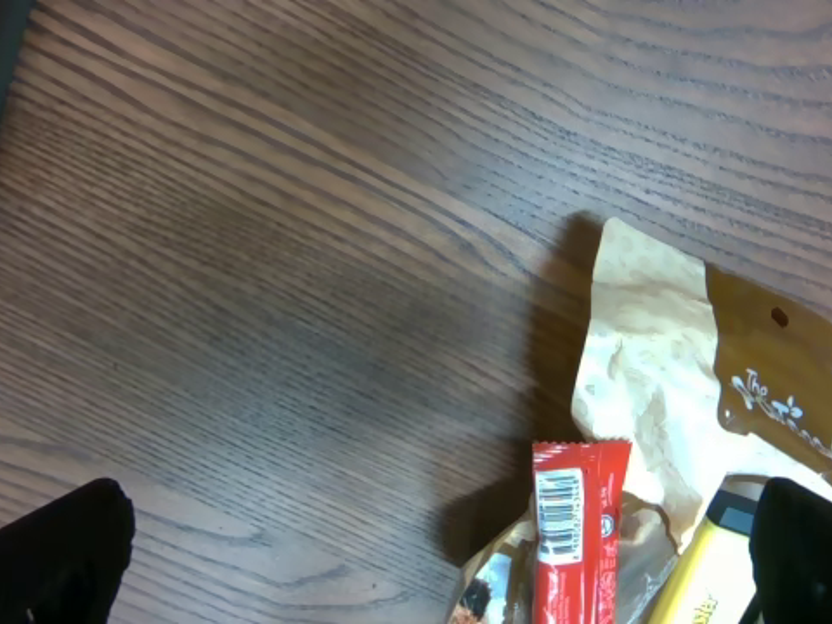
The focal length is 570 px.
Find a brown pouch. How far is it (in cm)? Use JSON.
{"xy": [727, 380], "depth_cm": 18.2}
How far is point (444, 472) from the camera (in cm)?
23.7
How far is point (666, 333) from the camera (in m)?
0.179
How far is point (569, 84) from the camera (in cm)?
20.4
